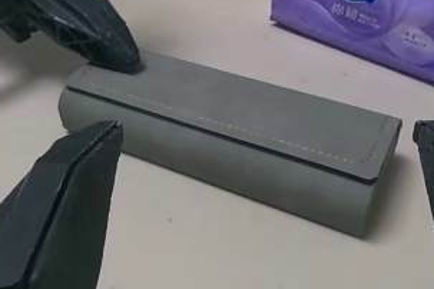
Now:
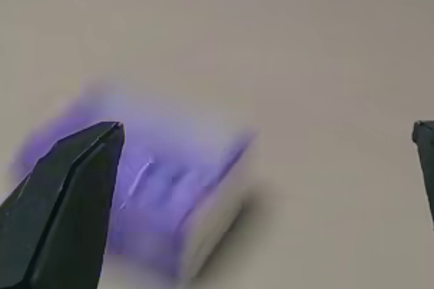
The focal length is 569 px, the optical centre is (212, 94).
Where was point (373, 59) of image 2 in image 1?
out of view
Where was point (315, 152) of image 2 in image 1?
out of view
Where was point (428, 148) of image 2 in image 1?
on the gripper
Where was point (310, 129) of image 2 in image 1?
out of view
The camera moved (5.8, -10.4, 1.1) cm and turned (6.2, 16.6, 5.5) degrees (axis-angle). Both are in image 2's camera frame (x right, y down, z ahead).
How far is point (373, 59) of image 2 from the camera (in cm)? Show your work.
Same point in image 1: out of view, so can't triangulate
Depth by eye ≈ 72.1 cm
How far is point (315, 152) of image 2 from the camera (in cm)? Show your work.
Same point in image 1: out of view, so can't triangulate
Depth by eye ≈ 51.0 cm
